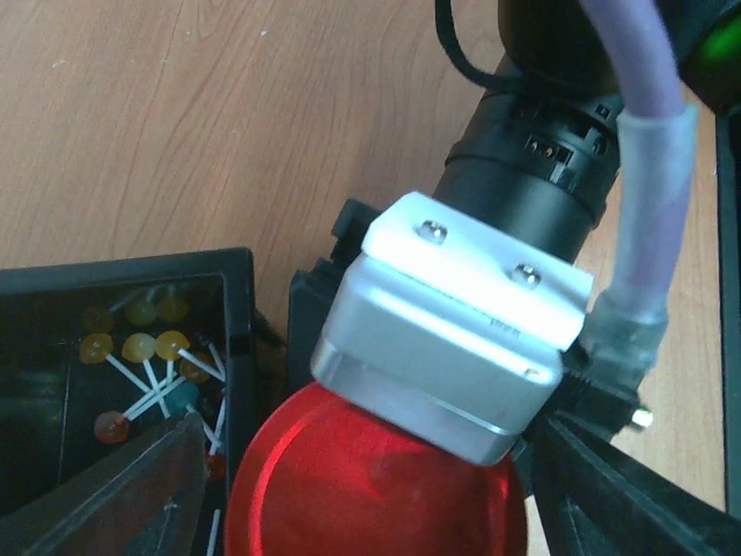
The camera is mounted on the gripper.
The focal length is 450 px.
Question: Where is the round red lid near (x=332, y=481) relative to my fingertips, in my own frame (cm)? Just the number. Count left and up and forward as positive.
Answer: +0.8, -0.7, -0.3

